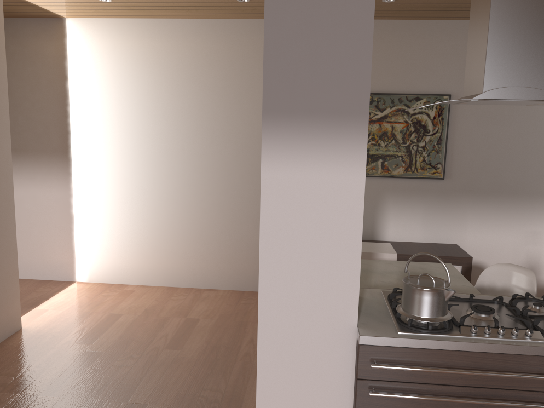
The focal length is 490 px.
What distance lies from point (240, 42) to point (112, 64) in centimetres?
130

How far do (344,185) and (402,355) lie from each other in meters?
0.69

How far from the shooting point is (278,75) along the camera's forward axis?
1815 mm

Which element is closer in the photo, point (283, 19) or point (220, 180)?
point (283, 19)

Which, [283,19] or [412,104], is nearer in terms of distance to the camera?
[283,19]

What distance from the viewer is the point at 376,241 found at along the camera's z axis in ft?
15.7

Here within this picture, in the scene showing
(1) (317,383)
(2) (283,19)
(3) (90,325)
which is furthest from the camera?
(3) (90,325)

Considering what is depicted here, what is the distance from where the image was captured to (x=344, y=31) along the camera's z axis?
177 centimetres

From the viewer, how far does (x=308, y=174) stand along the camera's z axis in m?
1.86

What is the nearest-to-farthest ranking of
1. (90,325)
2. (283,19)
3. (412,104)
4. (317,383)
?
(283,19) < (317,383) < (90,325) < (412,104)

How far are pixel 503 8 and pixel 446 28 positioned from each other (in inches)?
116

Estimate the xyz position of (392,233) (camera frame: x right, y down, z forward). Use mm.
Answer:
(1191, 293, 4815)

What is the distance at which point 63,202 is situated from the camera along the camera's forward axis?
5080 millimetres

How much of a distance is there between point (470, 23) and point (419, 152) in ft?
8.96

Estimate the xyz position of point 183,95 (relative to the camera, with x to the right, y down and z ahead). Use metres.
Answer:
(-0.87, -1.07, 4.79)

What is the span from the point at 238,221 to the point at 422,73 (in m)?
2.28

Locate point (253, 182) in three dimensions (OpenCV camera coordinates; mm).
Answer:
(-189, -214, 4863)

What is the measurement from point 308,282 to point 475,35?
119 centimetres

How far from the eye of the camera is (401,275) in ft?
10.3

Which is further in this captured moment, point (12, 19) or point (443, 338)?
point (12, 19)

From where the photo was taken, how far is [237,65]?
15.4 feet

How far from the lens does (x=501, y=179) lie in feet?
15.2

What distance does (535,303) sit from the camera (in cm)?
218
